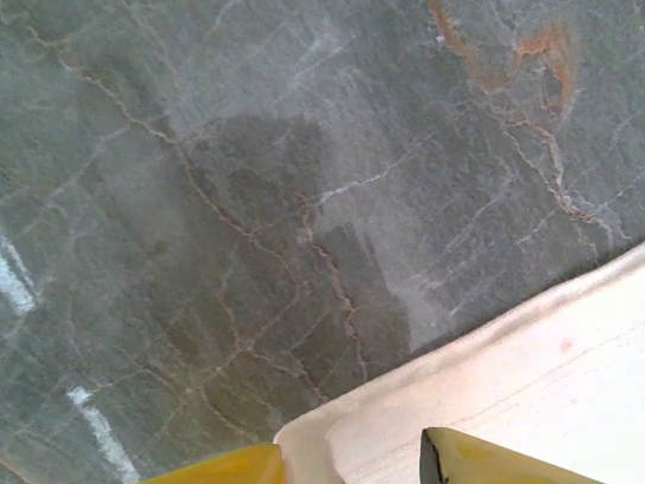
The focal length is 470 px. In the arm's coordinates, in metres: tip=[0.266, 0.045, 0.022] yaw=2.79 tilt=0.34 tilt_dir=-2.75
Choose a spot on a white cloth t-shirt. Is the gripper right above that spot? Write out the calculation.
White cloth t-shirt: at (587, 364)
Going straight down, the gripper lands at: (335, 419)
Offset right in the image ≈ 0.066 m
Offset up in the image ≈ 0.007 m
Image right, in the arm's axes = (cos(yaw), sin(yaw)) = (cos(2.79), sin(2.79)) = (-0.939, 0.344)
Image up, in the arm's axes = (-sin(yaw), cos(yaw)) = (-0.344, -0.939)
Move = offset right × image right + offset up × image up = 0.066 × (-0.939, 0.344) + 0.007 × (-0.344, -0.939) = (-0.064, 0.016) m
Target = tip + move = (0.266, 0.045) + (-0.064, 0.016) = (0.202, 0.061) m
Distance to move = √((-0.064)² + 0.016²) = 0.066 m
Lined up (within 0.02 m)? 0.066 ≥ 0.02, so no
